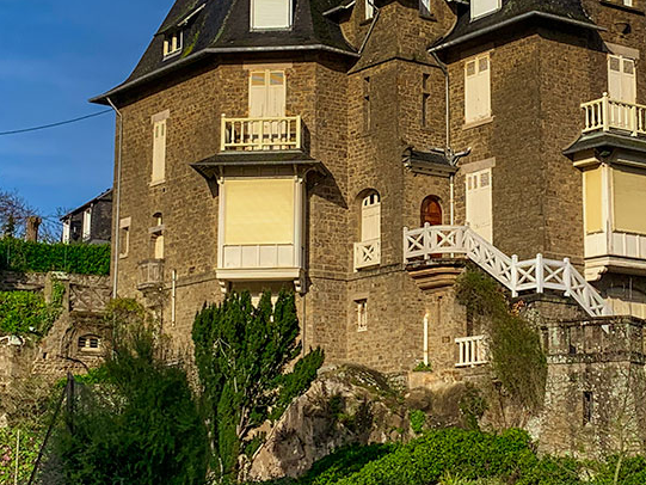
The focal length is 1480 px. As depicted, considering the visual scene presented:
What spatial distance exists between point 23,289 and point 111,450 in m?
23.2

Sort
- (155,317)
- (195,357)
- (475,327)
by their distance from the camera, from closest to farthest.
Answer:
(195,357) < (475,327) < (155,317)

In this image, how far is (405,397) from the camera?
3357cm

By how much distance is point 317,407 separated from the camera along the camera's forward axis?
107ft

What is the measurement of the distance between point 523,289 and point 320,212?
289 inches

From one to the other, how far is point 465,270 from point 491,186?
284 cm

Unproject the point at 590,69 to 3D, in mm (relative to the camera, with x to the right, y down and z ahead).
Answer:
(6566, -4235, 35960)

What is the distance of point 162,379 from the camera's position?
20.9 metres

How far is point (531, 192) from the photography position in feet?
114

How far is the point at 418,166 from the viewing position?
36692 millimetres

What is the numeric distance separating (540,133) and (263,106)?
7.81 metres

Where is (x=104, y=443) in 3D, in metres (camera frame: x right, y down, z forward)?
(-2.86, 2.64, 19.74)

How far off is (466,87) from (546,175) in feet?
12.8

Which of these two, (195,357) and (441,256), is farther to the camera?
(441,256)

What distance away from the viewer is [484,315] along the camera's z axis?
109 feet

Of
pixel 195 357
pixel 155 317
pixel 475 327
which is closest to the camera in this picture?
pixel 195 357

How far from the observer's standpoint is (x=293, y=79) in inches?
1521

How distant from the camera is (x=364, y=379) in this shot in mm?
33829

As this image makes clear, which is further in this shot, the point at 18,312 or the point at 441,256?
the point at 18,312

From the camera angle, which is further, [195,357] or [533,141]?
[533,141]

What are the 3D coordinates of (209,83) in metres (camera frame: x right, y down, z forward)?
(-3.02, -4.25, 39.50)

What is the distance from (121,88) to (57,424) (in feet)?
78.7

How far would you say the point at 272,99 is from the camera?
1523 inches
